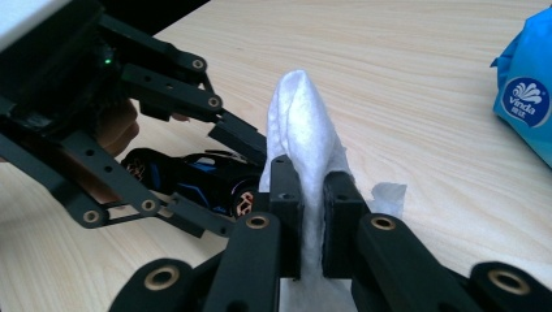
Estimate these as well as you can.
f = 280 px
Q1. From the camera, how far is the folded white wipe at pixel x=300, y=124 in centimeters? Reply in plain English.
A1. Estimated at 9.5cm.

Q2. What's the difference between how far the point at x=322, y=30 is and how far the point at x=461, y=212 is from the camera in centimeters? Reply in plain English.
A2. About 19.9cm further away.

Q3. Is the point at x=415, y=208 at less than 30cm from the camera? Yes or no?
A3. Yes.

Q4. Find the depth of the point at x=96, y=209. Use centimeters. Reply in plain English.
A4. Somewhere near 11.9cm.

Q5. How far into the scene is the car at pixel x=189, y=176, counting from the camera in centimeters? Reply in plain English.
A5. Somewhere near 16.7cm.

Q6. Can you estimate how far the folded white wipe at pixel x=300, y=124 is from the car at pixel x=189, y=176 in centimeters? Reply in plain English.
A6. Estimated: 9.6cm.

